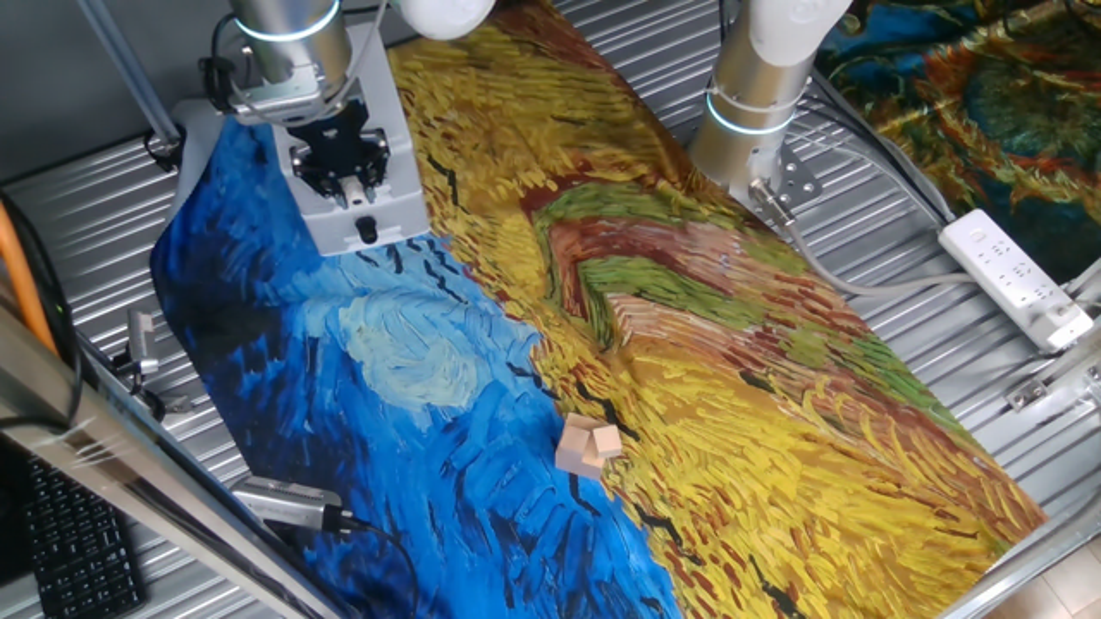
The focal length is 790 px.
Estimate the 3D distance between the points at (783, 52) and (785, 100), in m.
0.09
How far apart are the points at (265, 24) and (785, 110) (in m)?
0.67
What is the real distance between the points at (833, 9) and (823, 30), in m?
0.03
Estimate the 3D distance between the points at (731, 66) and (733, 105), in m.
0.06
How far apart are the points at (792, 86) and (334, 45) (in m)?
0.58
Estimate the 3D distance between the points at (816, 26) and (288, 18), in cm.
59.4
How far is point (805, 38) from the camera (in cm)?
95.0
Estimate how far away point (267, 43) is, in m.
0.77
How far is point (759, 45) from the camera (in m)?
0.97
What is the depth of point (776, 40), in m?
0.95
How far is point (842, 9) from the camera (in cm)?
91.8
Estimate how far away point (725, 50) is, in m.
1.04
